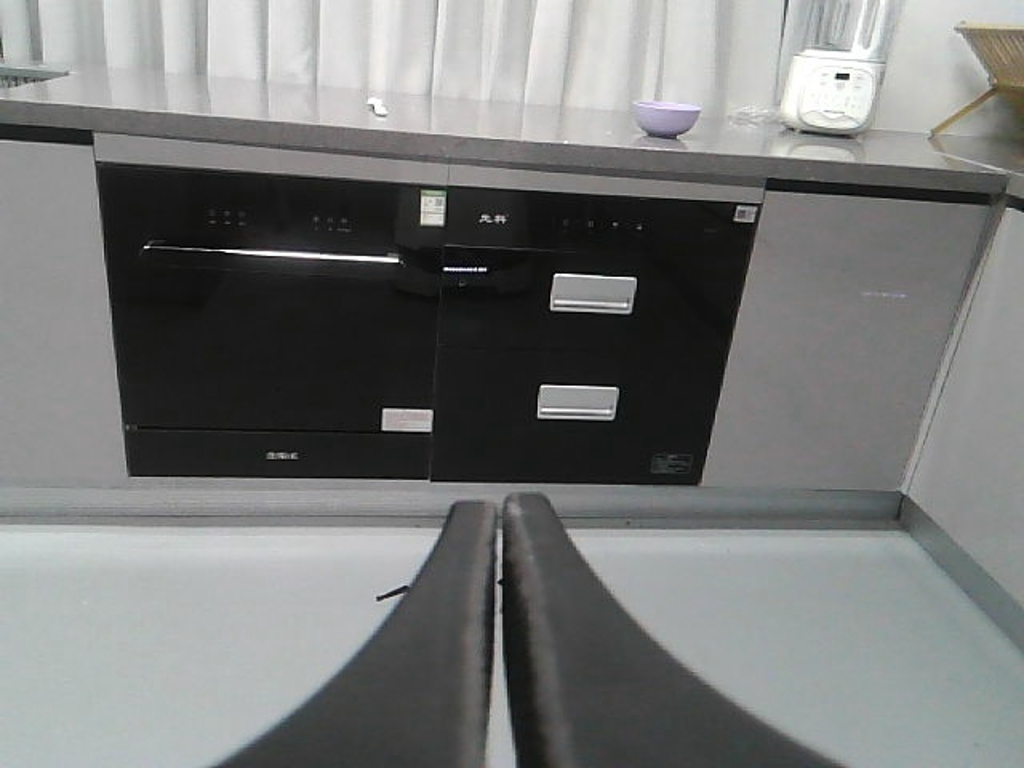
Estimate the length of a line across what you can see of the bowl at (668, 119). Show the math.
Actual size ≈ 11.4 cm
Edge pixels: (636, 119), (696, 119)
Apparent size = 696 - 636 = 60 px
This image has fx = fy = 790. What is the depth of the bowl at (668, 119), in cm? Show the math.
Distance from the camera = focal length × actual size / apparent size = 790 × 11.4 / 60 = 150.1 cm
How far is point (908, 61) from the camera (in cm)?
202.3
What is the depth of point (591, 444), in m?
1.627
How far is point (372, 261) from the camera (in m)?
1.416
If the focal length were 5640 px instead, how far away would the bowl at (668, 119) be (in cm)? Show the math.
Distance from the camera = focal length × actual size / apparent size = 5640 × 11.4 / 60 = 1071.6 cm
